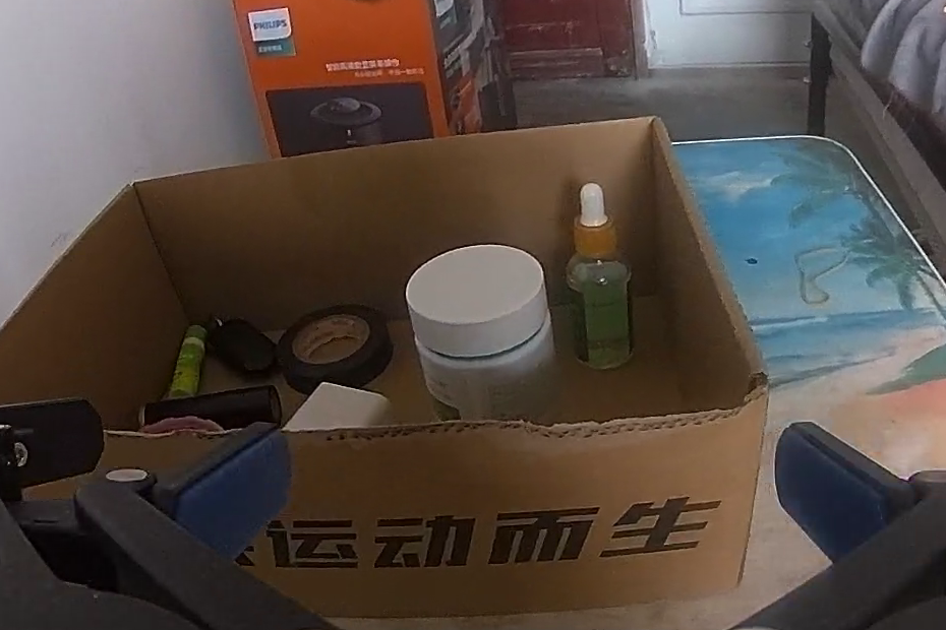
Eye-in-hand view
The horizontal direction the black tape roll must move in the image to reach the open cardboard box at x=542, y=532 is right.
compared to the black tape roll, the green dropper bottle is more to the right in this shot.
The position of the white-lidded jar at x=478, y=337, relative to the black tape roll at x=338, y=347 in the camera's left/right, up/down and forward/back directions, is 0.088 m right, 0.023 m up and 0.146 m back.
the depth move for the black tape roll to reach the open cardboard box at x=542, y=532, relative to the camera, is closer
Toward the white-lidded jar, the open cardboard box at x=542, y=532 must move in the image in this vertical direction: up.
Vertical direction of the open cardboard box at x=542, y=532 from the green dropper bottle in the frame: down
